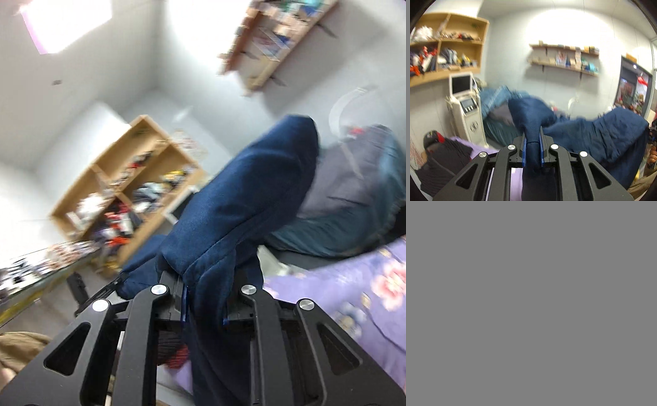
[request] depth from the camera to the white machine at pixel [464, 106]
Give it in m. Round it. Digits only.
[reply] 0.9
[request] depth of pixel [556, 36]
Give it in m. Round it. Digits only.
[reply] 1.4
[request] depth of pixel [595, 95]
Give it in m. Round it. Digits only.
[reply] 1.5
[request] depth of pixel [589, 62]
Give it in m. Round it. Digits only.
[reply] 1.3
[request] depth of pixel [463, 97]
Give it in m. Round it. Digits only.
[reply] 1.0
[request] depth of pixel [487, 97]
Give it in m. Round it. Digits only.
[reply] 1.7
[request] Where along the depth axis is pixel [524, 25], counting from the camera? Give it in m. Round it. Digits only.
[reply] 1.6
